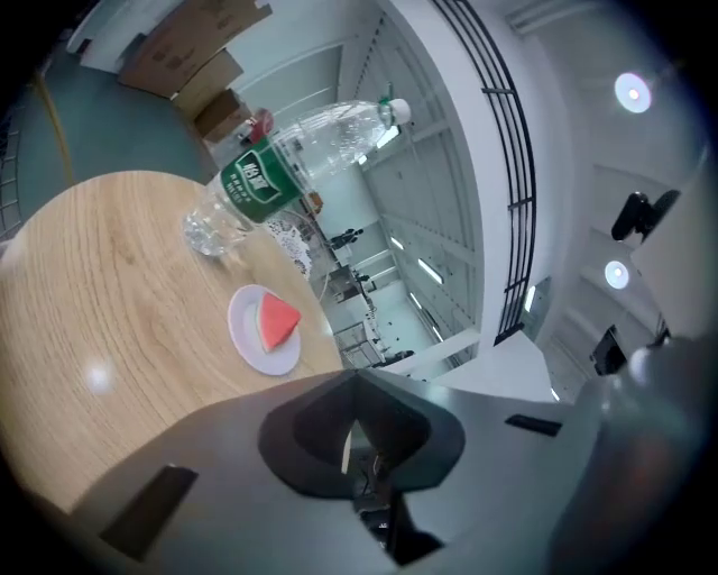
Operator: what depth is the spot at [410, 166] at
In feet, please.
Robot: Approximately 9 feet.
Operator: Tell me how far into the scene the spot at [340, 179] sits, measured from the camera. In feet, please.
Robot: Approximately 15 feet.
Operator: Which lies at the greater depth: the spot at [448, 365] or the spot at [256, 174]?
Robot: The spot at [448, 365].
